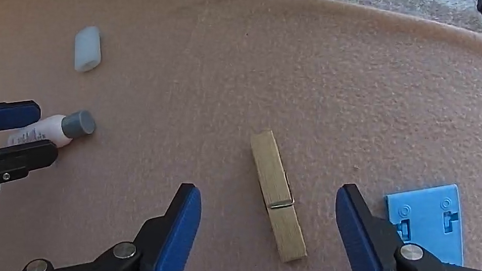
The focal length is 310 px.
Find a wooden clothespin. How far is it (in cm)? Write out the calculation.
Pixel: (278, 198)
Opposite edges: (259, 133), (295, 259)
Size in the image = sqrt((295 - 259)^2 + (259 - 133)^2) = 131 px
Real size ≈ 5.9 cm
Distance = focal length * real size / size in the image = 310 * 5.9 / 131 = 14.0 cm
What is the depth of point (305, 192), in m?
0.141
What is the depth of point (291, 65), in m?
0.168
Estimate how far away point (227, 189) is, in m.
0.147
